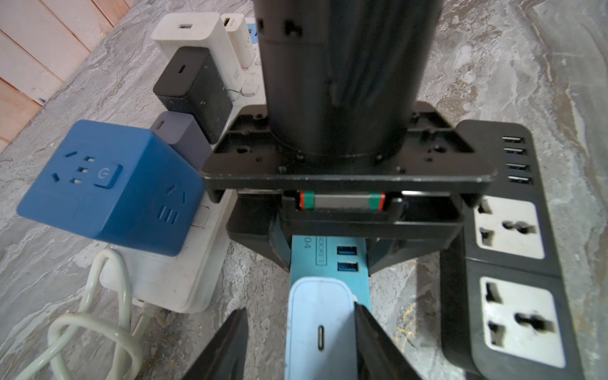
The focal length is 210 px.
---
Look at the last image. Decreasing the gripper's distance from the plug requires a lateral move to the left.
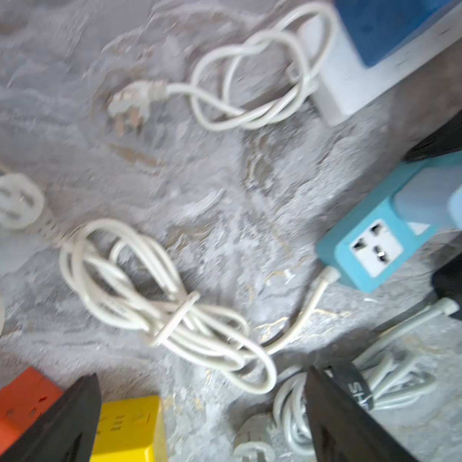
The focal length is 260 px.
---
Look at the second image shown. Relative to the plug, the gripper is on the right.
